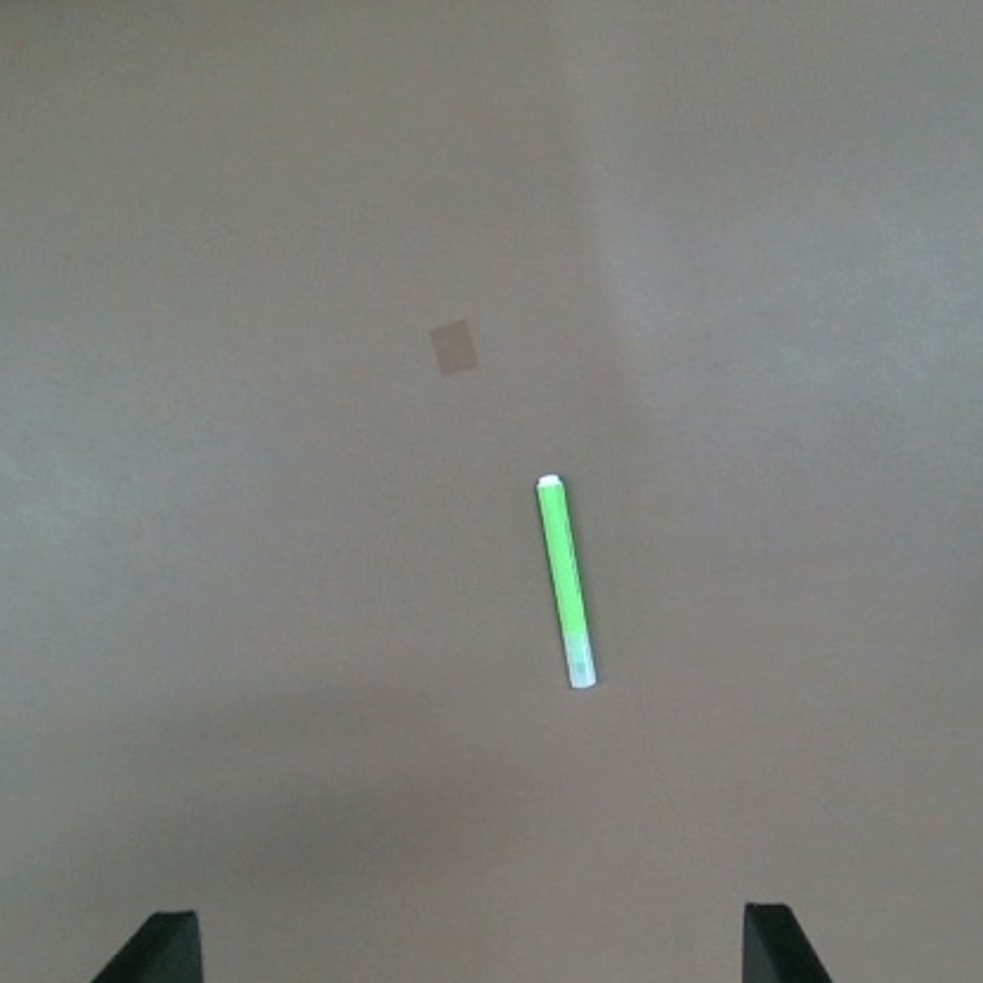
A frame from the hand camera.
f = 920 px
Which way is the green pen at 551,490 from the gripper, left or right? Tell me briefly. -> Right, that's it.
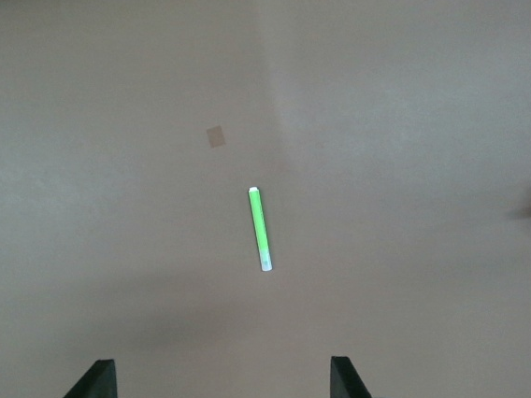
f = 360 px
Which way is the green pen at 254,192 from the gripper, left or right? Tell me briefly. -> Right, that's it.
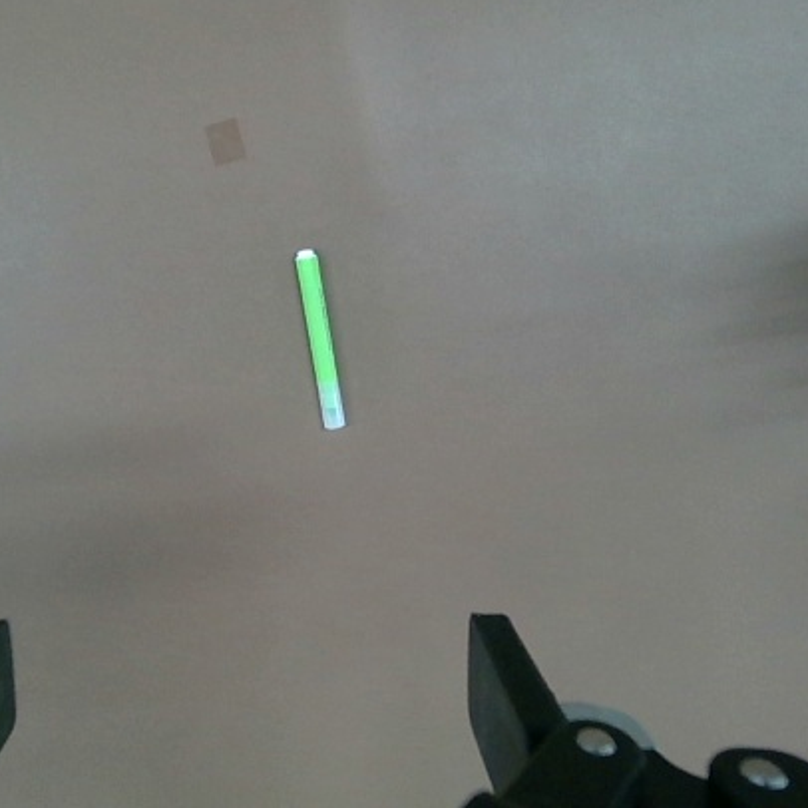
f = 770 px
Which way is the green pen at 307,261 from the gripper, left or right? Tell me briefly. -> Right, that's it.
